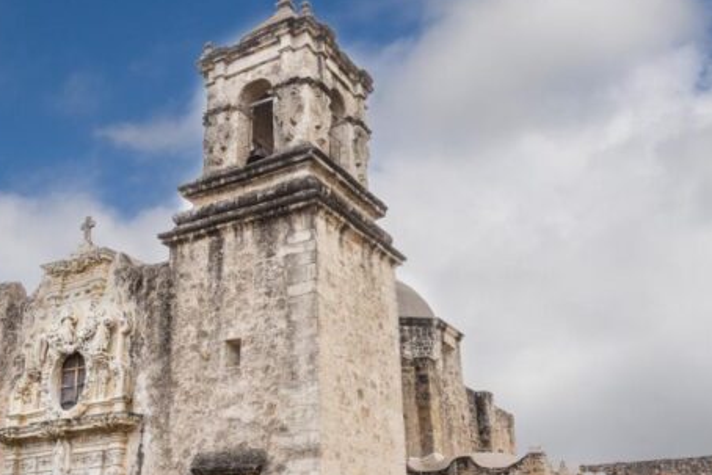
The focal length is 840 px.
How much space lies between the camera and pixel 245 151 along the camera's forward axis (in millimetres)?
17622

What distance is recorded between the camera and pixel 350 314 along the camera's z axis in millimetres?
15655

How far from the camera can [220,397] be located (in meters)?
14.7

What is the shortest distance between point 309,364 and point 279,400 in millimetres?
804

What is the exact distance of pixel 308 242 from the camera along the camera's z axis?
15.0 meters

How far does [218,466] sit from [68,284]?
20.4 ft

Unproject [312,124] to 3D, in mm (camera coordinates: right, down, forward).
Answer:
(-863, -2201, 16637)

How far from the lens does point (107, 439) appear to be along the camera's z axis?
51.1 feet

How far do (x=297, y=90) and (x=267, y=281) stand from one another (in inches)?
163

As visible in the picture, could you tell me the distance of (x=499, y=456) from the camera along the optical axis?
2284 centimetres

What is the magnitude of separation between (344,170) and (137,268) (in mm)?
4685

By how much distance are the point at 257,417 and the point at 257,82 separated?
7.45m

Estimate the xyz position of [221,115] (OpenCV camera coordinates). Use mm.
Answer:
(-2839, -2574, 17749)

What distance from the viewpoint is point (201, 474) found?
14.2 metres

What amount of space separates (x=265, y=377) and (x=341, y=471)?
80.8 inches

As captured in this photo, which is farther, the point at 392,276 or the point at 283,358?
the point at 392,276

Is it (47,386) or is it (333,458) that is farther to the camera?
(47,386)

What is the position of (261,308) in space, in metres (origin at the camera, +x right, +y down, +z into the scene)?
(-1.71, 1.27, 15.00)

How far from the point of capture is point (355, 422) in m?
14.9

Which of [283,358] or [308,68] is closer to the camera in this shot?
[283,358]

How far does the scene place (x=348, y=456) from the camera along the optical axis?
47.4 ft
